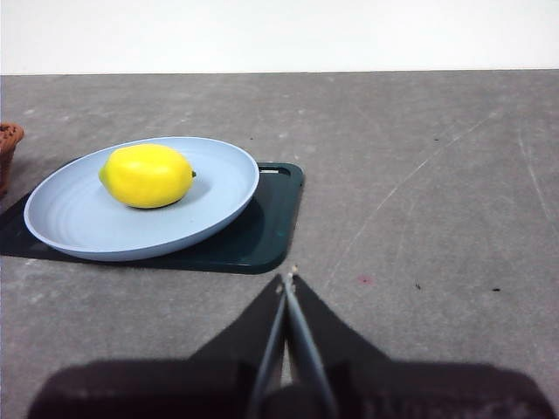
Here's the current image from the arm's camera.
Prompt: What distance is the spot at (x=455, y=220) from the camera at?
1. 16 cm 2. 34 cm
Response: 2

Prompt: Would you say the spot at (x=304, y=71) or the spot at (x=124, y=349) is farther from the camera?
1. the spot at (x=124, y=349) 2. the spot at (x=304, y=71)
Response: 2

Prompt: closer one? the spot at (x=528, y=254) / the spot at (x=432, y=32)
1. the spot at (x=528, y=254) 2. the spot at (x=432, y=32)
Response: 1

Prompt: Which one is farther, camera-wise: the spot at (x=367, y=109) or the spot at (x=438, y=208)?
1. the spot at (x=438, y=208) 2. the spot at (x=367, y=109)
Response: 2

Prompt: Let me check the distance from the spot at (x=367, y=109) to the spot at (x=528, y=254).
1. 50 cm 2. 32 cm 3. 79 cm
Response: 2

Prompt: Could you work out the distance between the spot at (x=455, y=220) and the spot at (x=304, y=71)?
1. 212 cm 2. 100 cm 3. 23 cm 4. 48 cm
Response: 4

